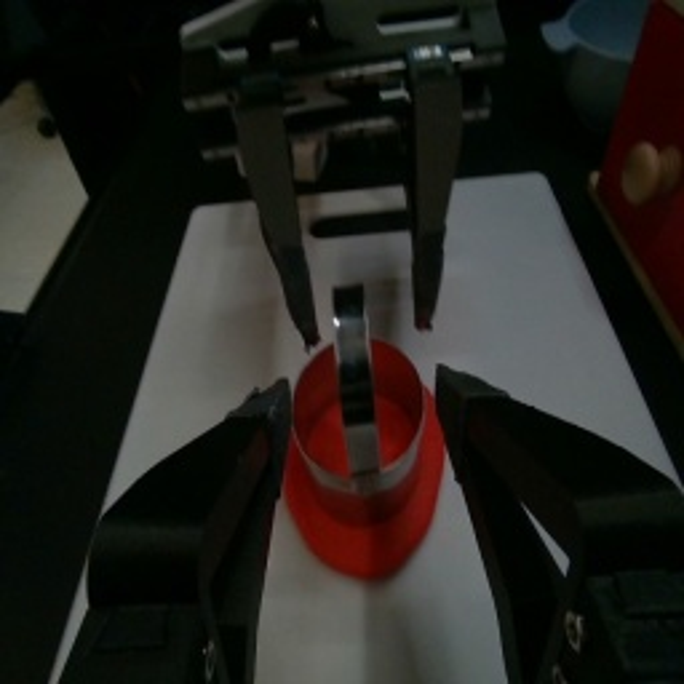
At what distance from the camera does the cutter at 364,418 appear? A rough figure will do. approximately 6 inches
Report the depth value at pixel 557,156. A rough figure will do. approximately 13 inches
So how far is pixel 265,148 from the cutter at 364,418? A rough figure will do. approximately 4 inches
